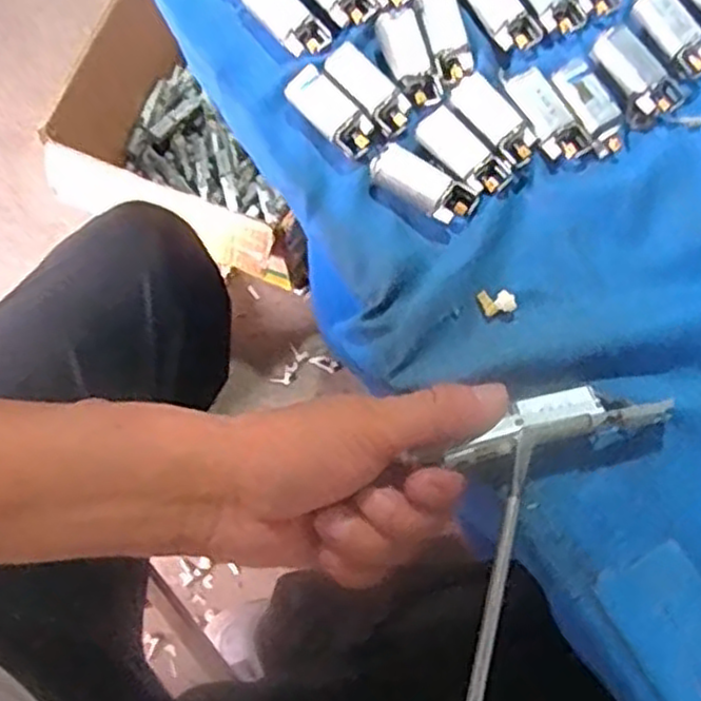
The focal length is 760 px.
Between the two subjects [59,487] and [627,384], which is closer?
[59,487]

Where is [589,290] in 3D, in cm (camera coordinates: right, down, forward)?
(10.8, -2.7, 34.3)

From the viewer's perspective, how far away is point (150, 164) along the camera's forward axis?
1031 mm

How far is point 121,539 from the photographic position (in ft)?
0.95

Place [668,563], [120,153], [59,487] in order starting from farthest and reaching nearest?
1. [120,153]
2. [668,563]
3. [59,487]

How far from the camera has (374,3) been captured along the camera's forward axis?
36.8 centimetres

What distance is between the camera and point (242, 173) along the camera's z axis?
1028 mm

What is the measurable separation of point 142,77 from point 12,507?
821 millimetres

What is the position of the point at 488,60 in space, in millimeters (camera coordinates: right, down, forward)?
(66, -137, 365)

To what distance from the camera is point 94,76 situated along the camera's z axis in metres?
0.91

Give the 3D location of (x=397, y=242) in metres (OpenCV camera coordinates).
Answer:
(0.022, -0.049, 0.349)

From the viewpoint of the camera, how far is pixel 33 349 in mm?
493

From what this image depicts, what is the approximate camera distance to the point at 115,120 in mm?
979

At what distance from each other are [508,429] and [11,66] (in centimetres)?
107.9

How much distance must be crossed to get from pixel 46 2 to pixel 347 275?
1.02 m

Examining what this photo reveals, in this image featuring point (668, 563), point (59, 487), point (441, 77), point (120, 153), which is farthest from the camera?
point (120, 153)

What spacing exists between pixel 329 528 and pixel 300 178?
0.16 metres

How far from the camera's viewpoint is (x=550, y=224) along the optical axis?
0.35 meters

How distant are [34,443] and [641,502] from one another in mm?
246

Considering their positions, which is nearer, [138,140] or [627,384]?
[627,384]

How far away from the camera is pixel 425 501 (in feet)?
1.00

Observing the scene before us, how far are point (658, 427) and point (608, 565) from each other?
63 mm

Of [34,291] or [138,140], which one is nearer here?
[34,291]
